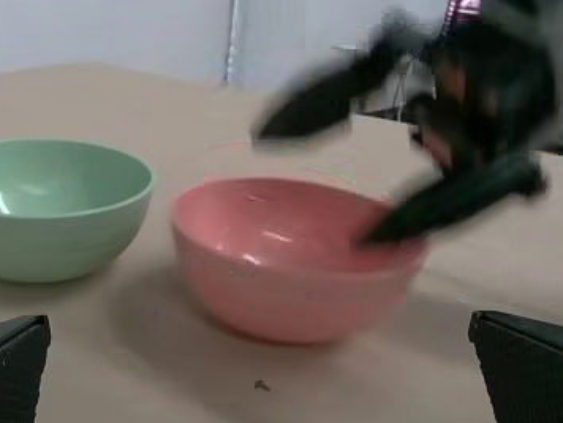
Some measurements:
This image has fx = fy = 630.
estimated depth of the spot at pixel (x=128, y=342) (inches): 12
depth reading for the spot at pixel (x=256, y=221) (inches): 15
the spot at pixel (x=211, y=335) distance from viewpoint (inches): 12
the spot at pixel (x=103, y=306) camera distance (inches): 13
